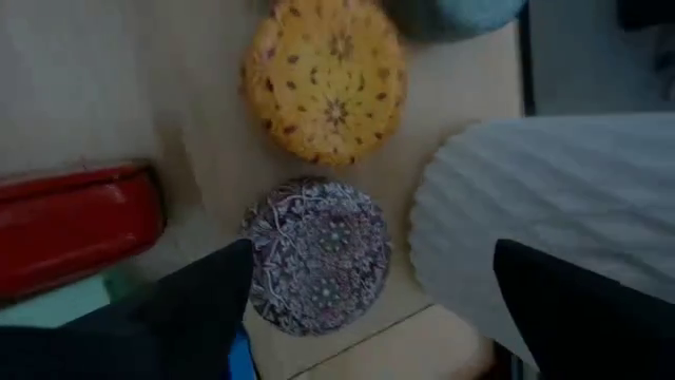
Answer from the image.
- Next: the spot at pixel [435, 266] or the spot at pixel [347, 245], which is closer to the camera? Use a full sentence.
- Out of the spot at pixel [435, 266] and the spot at pixel [347, 245], closest to the camera is the spot at pixel [347, 245].
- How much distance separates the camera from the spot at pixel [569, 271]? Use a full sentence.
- Looking through the camera, the spot at pixel [569, 271] is about 78 millimetres away.
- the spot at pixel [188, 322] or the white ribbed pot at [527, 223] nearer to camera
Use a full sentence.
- Comparing the spot at pixel [188, 322] with the white ribbed pot at [527, 223], the nearer to the camera is the spot at pixel [188, 322].
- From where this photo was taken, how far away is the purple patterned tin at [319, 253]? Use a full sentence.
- The range from the camera to the purple patterned tin at [319, 253] is 123 millimetres.
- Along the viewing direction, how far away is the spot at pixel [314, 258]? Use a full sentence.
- The depth at the spot at pixel [314, 258] is 122 millimetres.
